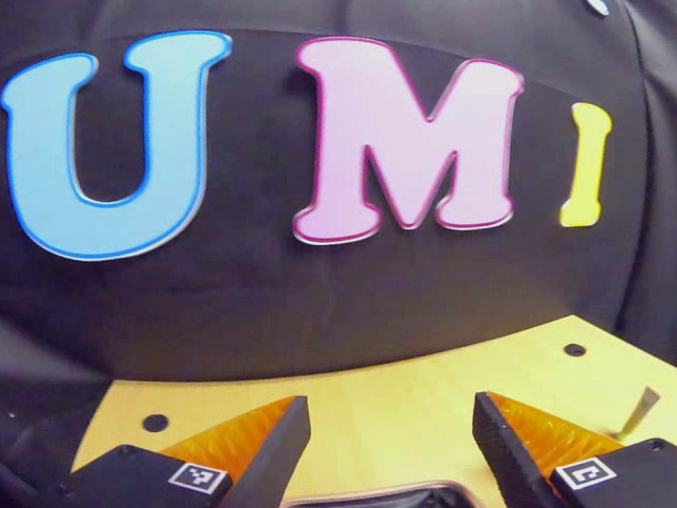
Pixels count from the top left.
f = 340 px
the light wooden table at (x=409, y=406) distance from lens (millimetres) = 490
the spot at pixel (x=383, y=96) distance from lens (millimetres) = 393
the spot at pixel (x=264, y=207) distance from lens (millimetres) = 421
